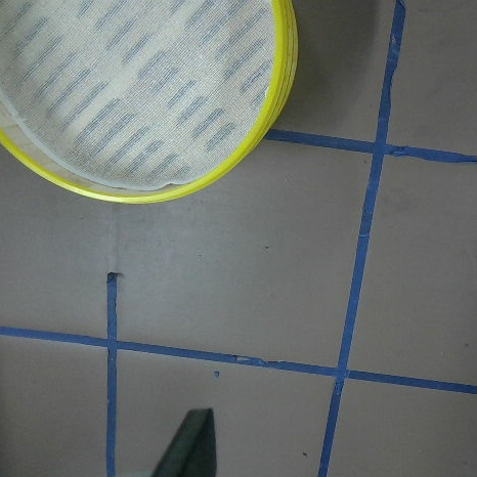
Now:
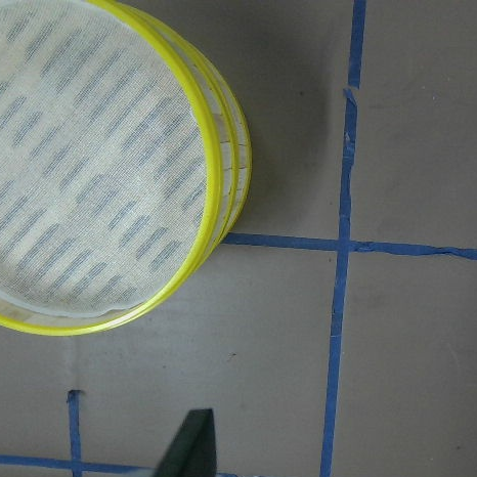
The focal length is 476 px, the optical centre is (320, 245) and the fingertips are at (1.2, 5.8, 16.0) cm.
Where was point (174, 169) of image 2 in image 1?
[236, 50]
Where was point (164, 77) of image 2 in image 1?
out of view
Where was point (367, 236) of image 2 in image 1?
[403, 141]
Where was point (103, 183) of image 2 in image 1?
[166, 60]
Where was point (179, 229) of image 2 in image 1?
[236, 111]
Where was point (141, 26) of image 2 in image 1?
out of view
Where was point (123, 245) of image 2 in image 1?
[181, 123]
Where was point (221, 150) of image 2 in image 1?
[287, 32]
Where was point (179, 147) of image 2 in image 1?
[242, 28]
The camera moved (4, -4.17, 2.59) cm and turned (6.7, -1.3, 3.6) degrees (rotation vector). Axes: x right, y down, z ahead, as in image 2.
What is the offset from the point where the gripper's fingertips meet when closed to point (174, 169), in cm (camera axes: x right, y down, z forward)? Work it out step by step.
In image 1: (236, 50)
Lens distortion: small
Without the rotation = (236, 50) rotated by (-6.7, 1.3, -3.6) degrees = (240, 118)
Shift in x = 240 - 174 = 66 px
Pixels from centre = 240 - 320 = -80 px
Depth = (focal length · move right - pixels from centre · move ahead) / shift = (476 · 4 - (-80) · 2.59) / 66 = (1904 - (-207.2)) / 66 = 2111.2 / 66 = 32.0 cm
Right of the camera = (x - centre x) · depth / focal length = (174 - 320) · 32.0 / 476 = -9.8 cm
Down from the camera = (y - centre y) · depth / focal length = (169 - 245) · 32.0 / 476 = -5.1 cm
From the fingertips = (right, down, depth) - fingertips = (-9.8, -5.1, 32.0) - (1.2, 5.8, 16.0) = (-11.0, -10.9, 16.0) cm
Between the fingers? no
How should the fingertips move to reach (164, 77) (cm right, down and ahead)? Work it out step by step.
In image 1: out of view, so can't triangulate
Depth ≈ 30.9 cm
Right of the camera = (x - centre x) · depth / focal length = (164 - 320) · 30.9 / 476 = -10.1 cm
Down from the camera = (y - centre y) · depth / focal length = (77 - 245) · 30.9 / 476 = -10.9 cm
From the fingertips = (right, down, depth) - fingertips = (-10.1, -10.9, 30.9) - (1.2, 5.8, 16.0) = (-11.3, -16.7, 14.9) cm
Between the fingers? no
